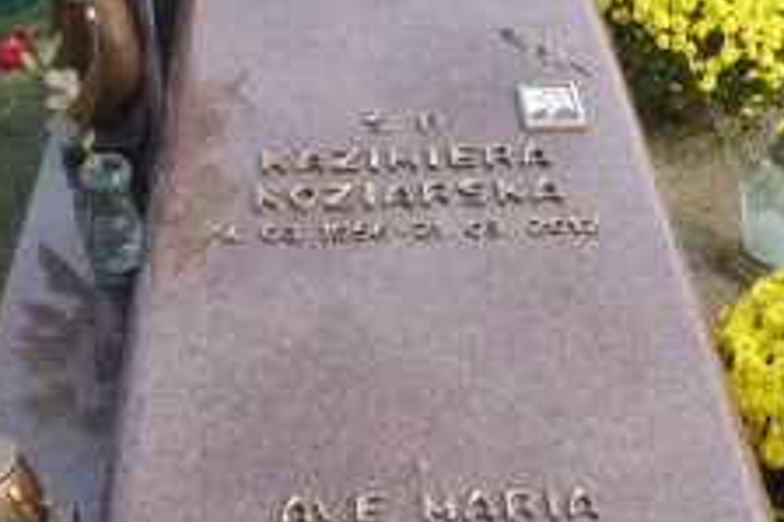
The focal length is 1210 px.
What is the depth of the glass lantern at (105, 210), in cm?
177.0
